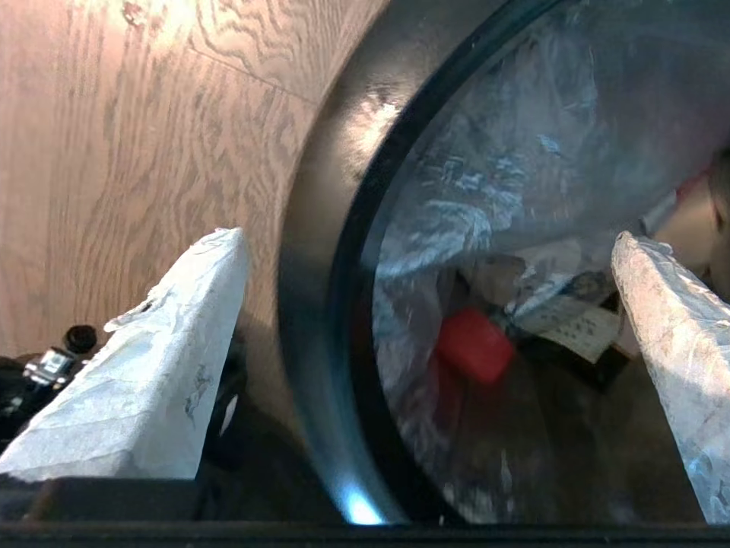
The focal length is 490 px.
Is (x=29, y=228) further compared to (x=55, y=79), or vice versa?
(x=29, y=228)

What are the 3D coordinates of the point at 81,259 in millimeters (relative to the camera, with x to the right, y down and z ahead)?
(-324, -16, 579)

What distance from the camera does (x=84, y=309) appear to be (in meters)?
0.605

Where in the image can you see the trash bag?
[511,175]

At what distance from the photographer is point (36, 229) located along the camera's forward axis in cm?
58.2

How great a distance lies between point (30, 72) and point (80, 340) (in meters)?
0.284

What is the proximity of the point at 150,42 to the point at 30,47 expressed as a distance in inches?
5.44

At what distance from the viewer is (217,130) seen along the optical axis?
473 mm

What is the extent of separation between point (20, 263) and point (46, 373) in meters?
0.295

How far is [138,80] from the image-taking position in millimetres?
478

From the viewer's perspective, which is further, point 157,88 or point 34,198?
point 34,198

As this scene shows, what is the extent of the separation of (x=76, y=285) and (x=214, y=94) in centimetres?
30.1

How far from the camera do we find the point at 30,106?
524 millimetres

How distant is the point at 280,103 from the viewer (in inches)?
17.52

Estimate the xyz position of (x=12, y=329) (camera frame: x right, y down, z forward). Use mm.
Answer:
(-450, 72, 649)

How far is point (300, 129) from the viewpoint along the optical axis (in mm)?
448

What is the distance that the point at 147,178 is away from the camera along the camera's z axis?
0.515 m
